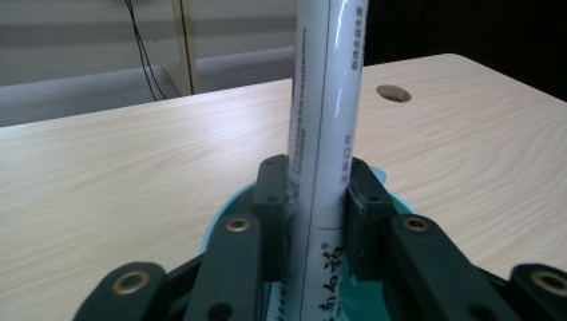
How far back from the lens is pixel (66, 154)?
0.263 m
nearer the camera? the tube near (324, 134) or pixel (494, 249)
The tube near (324, 134)
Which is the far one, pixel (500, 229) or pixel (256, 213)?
Pixel (500, 229)
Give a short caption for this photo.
Gripper holding a white tube over a teal bowl
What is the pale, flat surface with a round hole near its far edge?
It is a tabletop with a light wood finish.
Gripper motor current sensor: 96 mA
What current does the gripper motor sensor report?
The gripper motor sensor reports 96 mA.
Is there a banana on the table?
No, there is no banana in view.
